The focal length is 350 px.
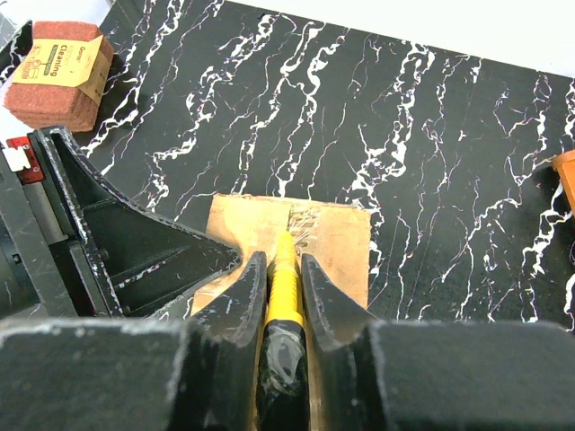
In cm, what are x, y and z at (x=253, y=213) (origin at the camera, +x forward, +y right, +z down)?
(22.5, -2.4, -0.4)

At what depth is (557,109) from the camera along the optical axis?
46.0 centimetres

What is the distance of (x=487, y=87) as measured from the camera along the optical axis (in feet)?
1.57

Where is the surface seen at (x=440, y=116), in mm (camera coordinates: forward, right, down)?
(473, 202, -139)

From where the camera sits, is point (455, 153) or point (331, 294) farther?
point (455, 153)

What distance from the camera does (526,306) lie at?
0.39 metres

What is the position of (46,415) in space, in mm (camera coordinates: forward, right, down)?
(29, -20, 16)

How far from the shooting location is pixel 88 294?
6.20 inches

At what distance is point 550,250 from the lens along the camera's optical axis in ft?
1.34

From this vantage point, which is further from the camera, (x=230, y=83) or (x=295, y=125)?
(x=230, y=83)

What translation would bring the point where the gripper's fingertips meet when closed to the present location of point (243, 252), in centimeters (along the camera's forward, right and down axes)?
(7.0, -2.7, 0.1)

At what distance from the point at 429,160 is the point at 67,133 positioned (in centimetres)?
41.3

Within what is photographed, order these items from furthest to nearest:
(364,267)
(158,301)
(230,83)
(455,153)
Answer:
(230,83), (455,153), (364,267), (158,301)

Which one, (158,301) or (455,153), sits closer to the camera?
(158,301)

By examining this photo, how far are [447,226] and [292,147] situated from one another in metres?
0.22

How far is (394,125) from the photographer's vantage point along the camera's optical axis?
47.5 centimetres

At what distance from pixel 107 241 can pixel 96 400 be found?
0.529 ft

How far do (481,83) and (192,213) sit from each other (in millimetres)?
432

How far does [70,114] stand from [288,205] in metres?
0.41

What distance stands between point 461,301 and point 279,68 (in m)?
0.40

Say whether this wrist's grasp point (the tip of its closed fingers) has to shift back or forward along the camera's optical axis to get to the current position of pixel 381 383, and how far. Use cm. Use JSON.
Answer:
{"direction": "back", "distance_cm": 11.6}

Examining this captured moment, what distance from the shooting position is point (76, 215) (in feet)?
0.50

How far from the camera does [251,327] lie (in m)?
0.08

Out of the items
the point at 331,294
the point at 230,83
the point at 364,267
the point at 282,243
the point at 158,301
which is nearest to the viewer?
the point at 331,294

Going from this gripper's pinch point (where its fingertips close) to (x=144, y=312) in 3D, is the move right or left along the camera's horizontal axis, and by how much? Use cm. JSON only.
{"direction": "left", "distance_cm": 7.5}

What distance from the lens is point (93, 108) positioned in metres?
0.51

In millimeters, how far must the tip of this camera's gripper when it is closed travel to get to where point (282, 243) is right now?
18
